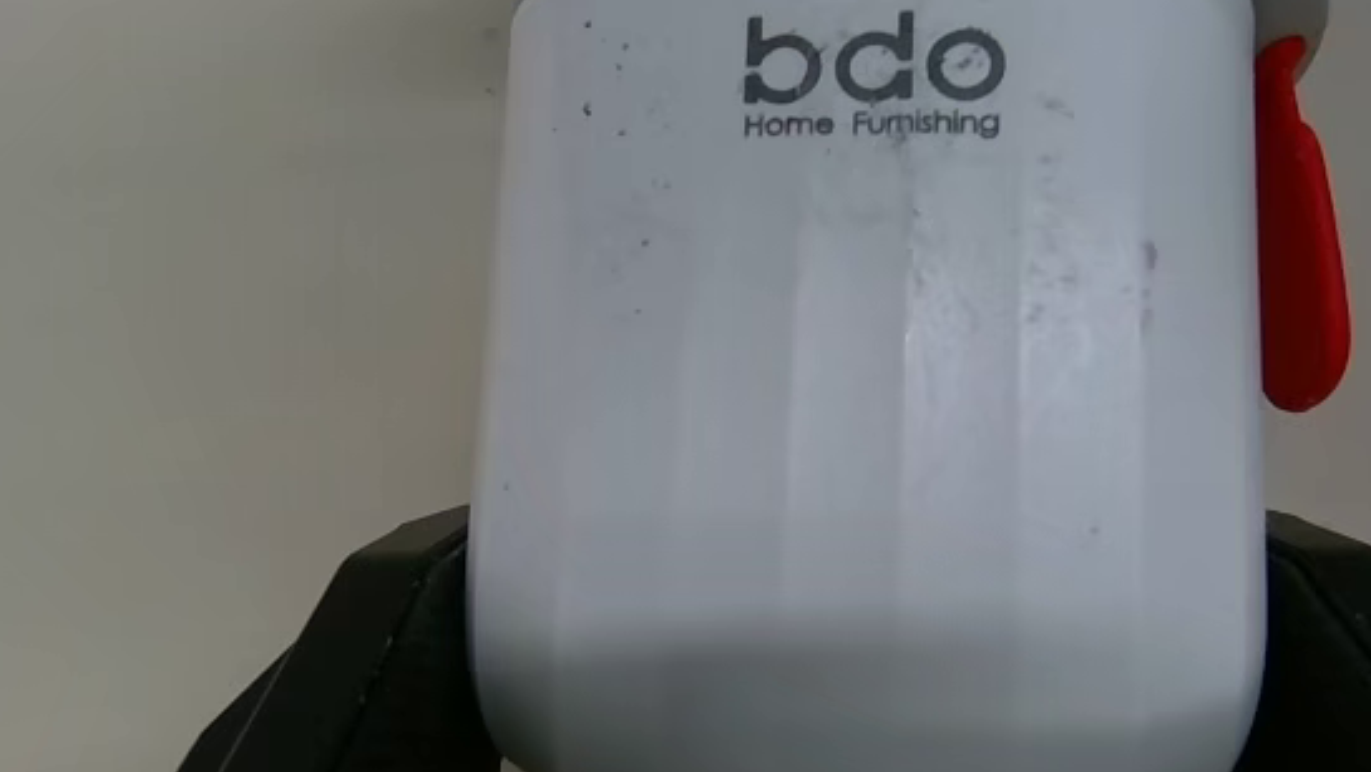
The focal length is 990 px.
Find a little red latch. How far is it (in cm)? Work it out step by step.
Position in the image: (1301, 262)
Endpoints: (1296, 38), (1308, 408)
Apparent size = sqrt((1308 - 1296)^2 + (408 - 38)^2) = 370 px
Real size ≈ 3.1 cm
Depth = focal length * real size / apparent size = 990 * 3.1 / 370 = 8.3 cm
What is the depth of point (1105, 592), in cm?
6.5
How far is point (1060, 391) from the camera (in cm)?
6.7
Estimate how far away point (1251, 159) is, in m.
0.076
